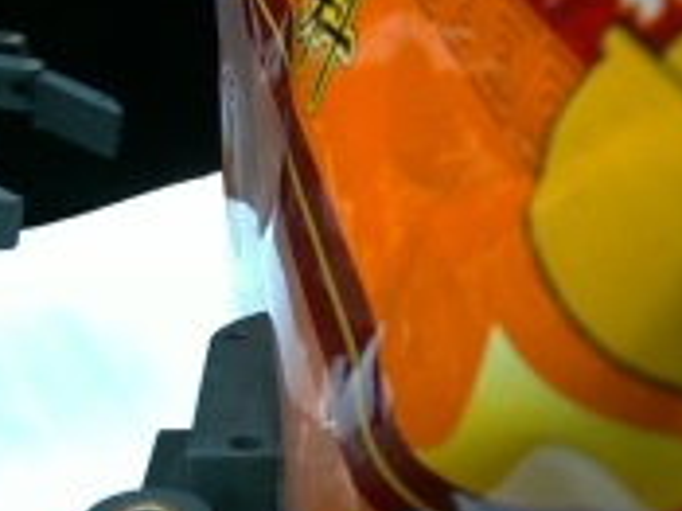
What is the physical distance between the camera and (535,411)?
5.6cm

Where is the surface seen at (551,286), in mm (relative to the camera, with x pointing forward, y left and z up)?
(54, -13, -2)

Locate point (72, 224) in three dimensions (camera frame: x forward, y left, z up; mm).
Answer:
(591, 190, 22)

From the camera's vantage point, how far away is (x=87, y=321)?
1.628ft

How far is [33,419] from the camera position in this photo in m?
0.428

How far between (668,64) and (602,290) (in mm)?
13

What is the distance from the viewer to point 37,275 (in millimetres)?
540

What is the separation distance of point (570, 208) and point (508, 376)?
0.012m

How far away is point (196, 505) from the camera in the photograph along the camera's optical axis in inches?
2.95

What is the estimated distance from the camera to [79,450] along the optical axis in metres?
0.408

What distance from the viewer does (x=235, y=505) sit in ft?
0.272

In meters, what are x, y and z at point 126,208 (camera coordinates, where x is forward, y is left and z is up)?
(0.605, 0.154, 0.033)

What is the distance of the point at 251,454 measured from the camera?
0.277 ft

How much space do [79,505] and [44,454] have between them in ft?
0.135

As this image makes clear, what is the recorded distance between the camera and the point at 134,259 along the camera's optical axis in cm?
55.1

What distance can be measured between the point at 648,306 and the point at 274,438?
4.8 centimetres
